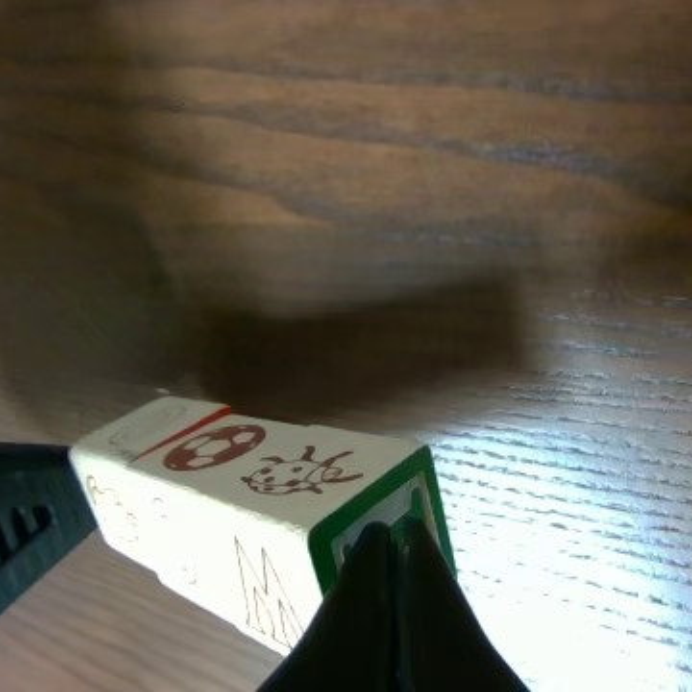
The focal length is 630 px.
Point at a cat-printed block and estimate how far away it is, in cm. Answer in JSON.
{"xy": [237, 498], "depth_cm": 10.7}
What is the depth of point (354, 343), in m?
0.16
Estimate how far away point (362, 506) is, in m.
0.10
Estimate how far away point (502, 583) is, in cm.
15.7
